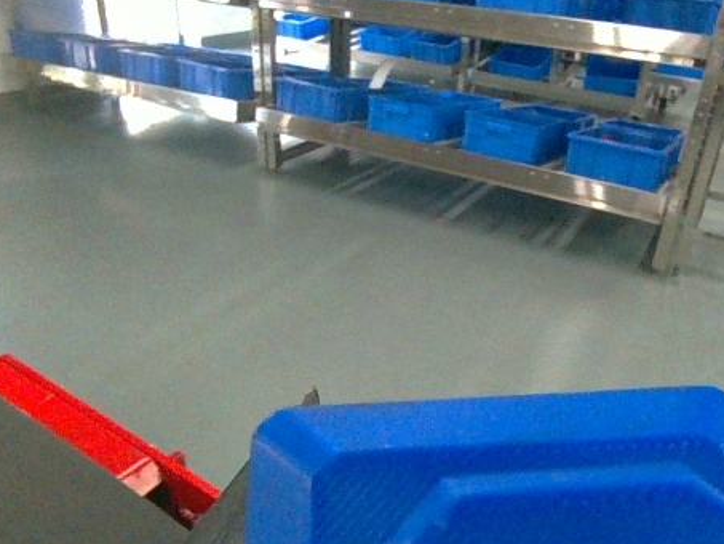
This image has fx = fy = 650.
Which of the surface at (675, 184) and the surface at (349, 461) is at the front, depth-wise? The surface at (349, 461).
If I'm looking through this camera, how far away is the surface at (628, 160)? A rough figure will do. 91 inches.
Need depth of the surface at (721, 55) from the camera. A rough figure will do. 83 inches.
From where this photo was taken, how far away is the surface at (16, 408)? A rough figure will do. 22 inches.
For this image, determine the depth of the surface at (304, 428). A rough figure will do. 3 inches.
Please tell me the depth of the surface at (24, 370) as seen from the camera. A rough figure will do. 25 inches.
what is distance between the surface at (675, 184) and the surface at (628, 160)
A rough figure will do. 9 inches.
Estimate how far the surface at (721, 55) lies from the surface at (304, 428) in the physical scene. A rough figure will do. 98 inches.
